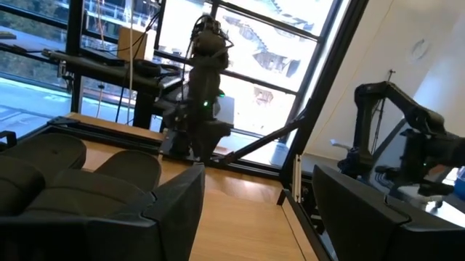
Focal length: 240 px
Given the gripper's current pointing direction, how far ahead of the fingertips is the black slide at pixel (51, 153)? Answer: ~17.1 centimeters
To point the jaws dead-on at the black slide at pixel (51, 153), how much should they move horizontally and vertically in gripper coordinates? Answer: left 24.3 centimeters, down 7.0 centimeters
